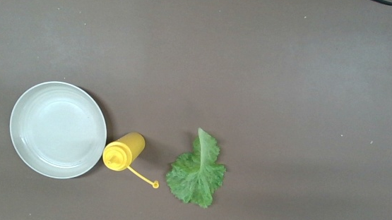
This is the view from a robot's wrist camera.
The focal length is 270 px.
[request] I'm curious how wide the green lettuce leaf @ 198,172 is. Give it in centimetres. Tell me briefly.
[reply] Close to 10.7 cm.
